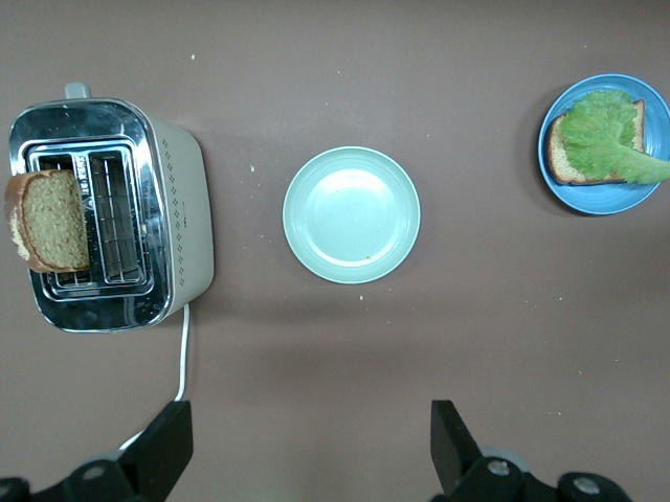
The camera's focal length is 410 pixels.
How far is the spot at pixel (44, 81) from where the picture was taken in mm? Roughly is fine. Leave out the unit. 577
How far from the camera would you say the spot at pixel (80, 67) is in mm? Roughly is fine. Leave out the unit. 575
How much distance lies between the spot at pixel (44, 81) and the spot at pixel (350, 178), point to point in mm? Roughly is fine. Leave out the unit. 460
Say whether the spot at pixel (246, 251) is located less than 1500 mm from the camera that shot this. Yes.
